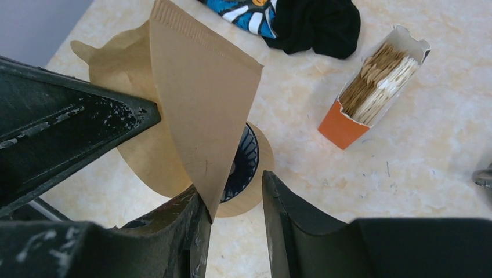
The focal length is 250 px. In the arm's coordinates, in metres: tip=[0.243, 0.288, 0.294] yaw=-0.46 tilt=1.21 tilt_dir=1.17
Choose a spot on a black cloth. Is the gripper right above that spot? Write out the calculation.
Black cloth: pixel (317, 24)
Spot straight below the gripper: (239, 175)
Gap right in the image ≈ 0.098 m
Gap up in the image ≈ 0.309 m
Image right, in the arm's axes = (cos(yaw), sin(yaw)) = (cos(-0.46), sin(-0.46)) = (0.896, -0.444)
Image up, in the arm's axes = (-sin(yaw), cos(yaw)) = (0.444, 0.896)
Move = gap right × image right + gap up × image up = 0.098 × (0.896, -0.444) + 0.309 × (0.444, 0.896) = (0.225, 0.233) m
Target = tip + move = (0.243, 0.288) + (0.225, 0.233) = (0.468, 0.521) m
Distance to move = √(0.225² + 0.233²) = 0.324 m
Lined up (within 0.02 m)? 0.324 ≥ 0.02, so no
